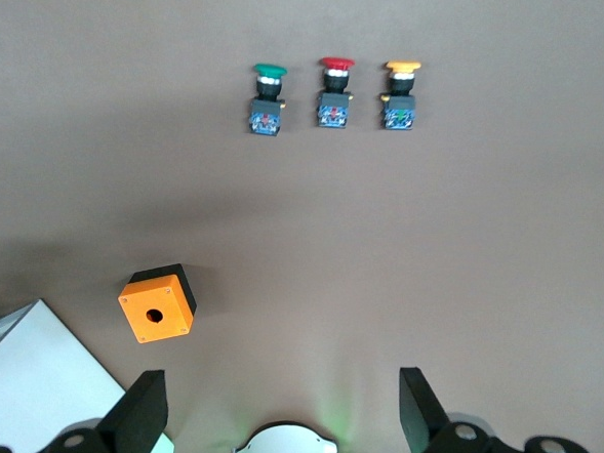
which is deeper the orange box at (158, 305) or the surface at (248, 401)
surface at (248, 401)

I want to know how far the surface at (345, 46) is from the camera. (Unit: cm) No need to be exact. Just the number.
47

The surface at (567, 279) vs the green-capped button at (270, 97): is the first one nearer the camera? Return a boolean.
False

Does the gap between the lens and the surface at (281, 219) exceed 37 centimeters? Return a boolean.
True

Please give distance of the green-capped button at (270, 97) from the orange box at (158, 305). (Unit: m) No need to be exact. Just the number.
0.30

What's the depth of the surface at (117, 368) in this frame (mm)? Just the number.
631

